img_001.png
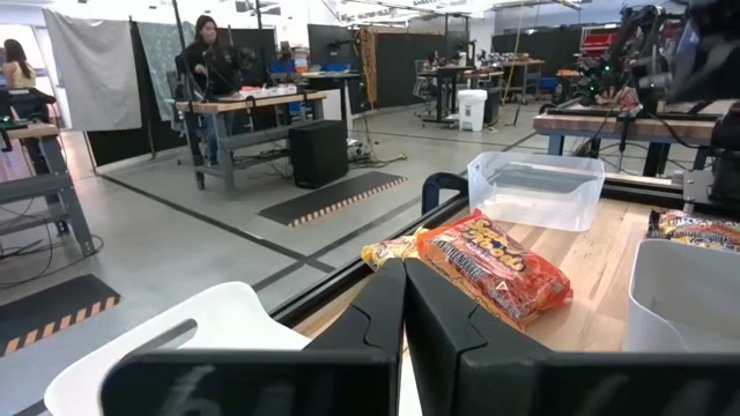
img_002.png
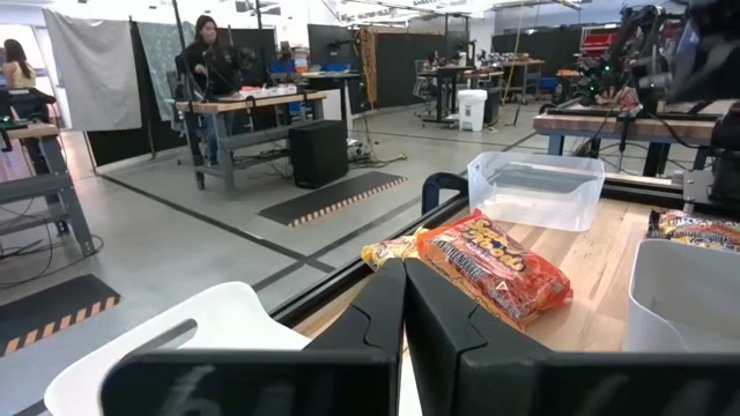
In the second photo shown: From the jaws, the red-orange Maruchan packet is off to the right as seen in the photo.
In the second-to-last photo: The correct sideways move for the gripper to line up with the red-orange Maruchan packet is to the right.
